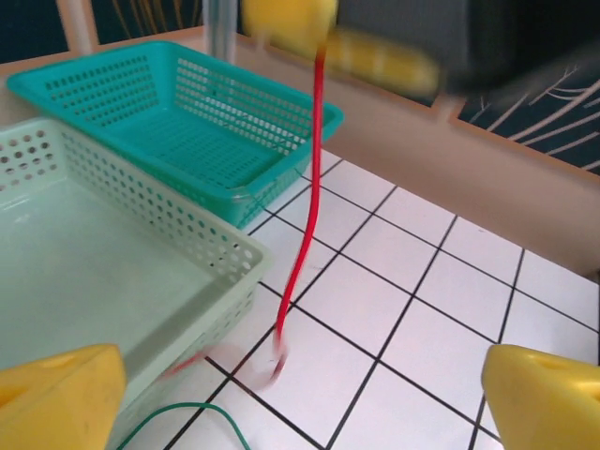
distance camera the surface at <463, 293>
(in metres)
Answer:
Approximately 0.439 metres.
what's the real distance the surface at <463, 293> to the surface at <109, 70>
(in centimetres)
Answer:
Close to 56.9 centimetres.
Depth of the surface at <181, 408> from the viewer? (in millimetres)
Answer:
300 millimetres from the camera.
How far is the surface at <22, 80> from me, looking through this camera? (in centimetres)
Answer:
43.8 centimetres from the camera.
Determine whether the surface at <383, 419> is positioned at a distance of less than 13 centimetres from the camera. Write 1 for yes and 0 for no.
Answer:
0
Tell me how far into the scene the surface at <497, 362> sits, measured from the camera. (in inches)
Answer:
3.5 inches.
